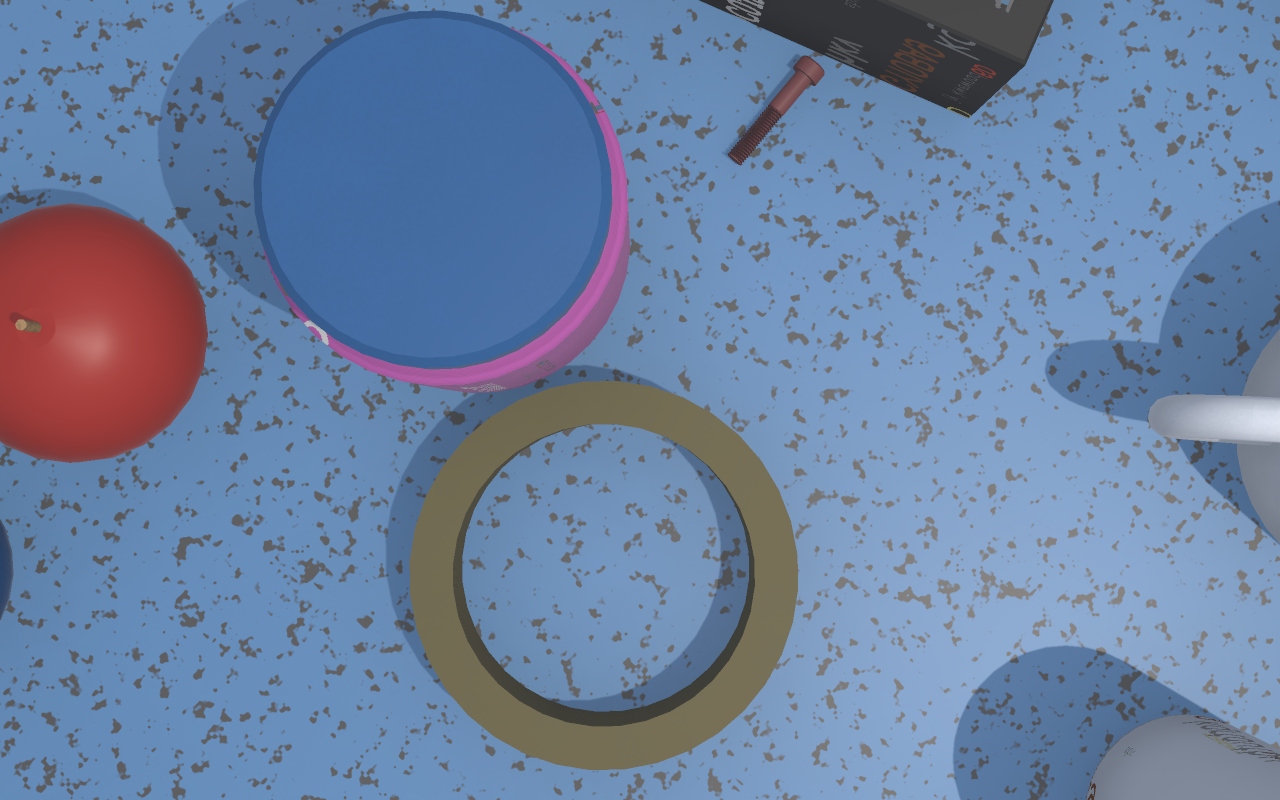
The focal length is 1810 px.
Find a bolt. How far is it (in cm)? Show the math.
Pixel: (778, 107)
Endpoints: (733, 160), (815, 62)
Span in pixels = √((815 − 733)² + (160 − 62)²) = 128 px
Physical span ≈ 3.3 cm
Distance = focal length × physical span / span in pixels = 1810 × 3.3 / 128 = 46.7 cm
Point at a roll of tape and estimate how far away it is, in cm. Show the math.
Pixel: (544, 716)
Endpoints: (604, 381), (604, 769)
Span in pixels = 769 − 381 = 388 px
Physical span ≈ 9.7 cm
Distance = focal length × physical span / span in pixels = 1810 × 9.7 / 388 = 45.2 cm
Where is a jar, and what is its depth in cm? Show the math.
Pixel: (444, 202)
Endpoints: (254, 201), (627, 201)
Span in pixels = 627 − 254 = 373 px
Physical span ≈ 7.8 cm
Distance = focal length × physical span / span in pixels = 1810 × 7.8 / 373 = 37.8 cm
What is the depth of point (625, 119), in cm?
48.0
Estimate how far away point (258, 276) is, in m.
0.480
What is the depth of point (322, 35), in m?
0.481
